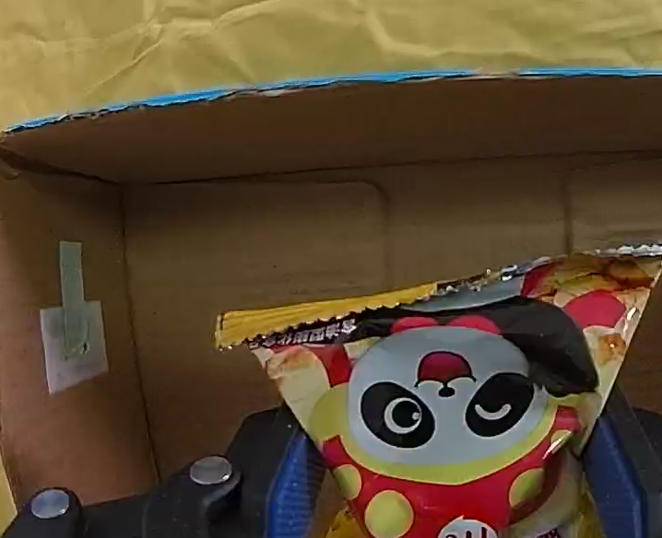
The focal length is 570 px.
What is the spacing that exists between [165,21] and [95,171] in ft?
0.315

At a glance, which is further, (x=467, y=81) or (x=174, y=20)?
(x=174, y=20)

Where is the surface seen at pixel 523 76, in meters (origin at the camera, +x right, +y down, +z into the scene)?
(0.046, -0.047, 0.126)

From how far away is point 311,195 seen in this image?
0.236m

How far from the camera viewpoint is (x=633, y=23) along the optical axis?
0.212 metres

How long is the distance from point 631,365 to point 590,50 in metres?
0.146

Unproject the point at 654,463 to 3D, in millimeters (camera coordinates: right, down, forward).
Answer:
(47, 31, 72)

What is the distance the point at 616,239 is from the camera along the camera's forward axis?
0.741 ft

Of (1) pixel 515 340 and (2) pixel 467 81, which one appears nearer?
(1) pixel 515 340

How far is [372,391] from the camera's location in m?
0.092

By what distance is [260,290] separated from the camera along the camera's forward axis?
24.1 cm

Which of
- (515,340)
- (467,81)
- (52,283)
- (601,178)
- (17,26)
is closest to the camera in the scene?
(515,340)

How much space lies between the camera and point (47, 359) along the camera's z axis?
0.177 metres

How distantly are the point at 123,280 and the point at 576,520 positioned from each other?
8.00 inches

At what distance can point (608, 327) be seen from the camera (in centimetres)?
8.9

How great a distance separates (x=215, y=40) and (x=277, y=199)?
8.2 centimetres

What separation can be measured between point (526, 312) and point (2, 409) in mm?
153

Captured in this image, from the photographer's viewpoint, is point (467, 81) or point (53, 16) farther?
point (53, 16)

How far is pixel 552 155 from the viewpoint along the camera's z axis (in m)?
0.227

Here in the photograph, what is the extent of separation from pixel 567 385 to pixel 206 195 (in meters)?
0.186

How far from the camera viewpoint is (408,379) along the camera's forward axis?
91 mm

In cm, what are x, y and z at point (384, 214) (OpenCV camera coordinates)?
(2.3, -2.3, 23.4)

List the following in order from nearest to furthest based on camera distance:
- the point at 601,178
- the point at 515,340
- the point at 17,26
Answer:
the point at 515,340 < the point at 601,178 < the point at 17,26
